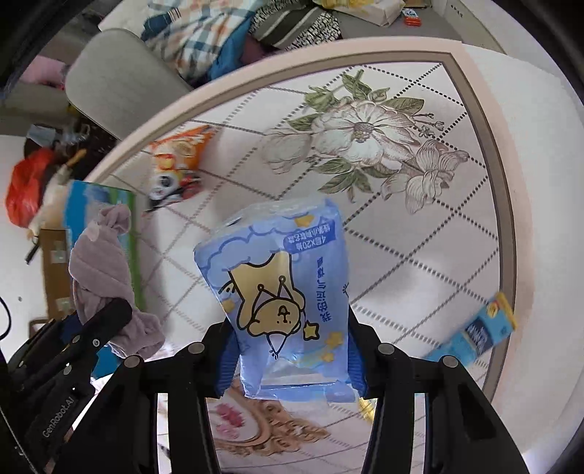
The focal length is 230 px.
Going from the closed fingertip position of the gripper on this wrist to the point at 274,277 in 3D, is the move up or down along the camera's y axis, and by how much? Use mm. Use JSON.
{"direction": "up", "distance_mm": 25}

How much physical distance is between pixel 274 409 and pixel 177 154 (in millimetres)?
312

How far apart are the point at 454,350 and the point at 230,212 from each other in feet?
0.862

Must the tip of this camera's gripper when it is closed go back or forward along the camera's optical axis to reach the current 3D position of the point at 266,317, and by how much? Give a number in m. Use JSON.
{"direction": "back", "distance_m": 0.039}

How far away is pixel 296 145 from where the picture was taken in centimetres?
19.4

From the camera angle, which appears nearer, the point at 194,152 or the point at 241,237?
the point at 241,237

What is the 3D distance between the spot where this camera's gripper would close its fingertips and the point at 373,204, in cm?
11.2

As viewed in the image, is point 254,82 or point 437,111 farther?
point 254,82

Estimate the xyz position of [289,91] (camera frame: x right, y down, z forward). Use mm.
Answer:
(0, -161, 192)

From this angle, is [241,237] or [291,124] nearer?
[241,237]

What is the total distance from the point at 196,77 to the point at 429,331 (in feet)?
2.851

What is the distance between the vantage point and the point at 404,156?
16.5 cm

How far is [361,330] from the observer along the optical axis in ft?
0.294

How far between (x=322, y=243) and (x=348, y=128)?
0.146m

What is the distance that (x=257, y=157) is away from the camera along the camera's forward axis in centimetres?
20.6

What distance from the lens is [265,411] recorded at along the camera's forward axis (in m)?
0.222

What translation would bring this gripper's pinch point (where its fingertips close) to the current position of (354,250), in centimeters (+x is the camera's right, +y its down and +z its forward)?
(5.4, -3.4, 5.5)

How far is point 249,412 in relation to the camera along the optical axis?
229mm

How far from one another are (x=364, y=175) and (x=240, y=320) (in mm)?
152

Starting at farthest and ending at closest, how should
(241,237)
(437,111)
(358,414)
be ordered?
(358,414), (437,111), (241,237)

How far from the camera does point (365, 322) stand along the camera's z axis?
184mm

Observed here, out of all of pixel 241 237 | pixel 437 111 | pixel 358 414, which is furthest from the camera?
pixel 358 414

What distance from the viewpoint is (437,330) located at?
16.3 cm

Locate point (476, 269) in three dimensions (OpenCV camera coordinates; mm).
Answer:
(167, 20, 149)

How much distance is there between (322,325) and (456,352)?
0.578ft

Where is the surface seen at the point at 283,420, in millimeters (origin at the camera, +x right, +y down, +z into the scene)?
(-7, 210, 216)

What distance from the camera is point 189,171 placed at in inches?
8.68
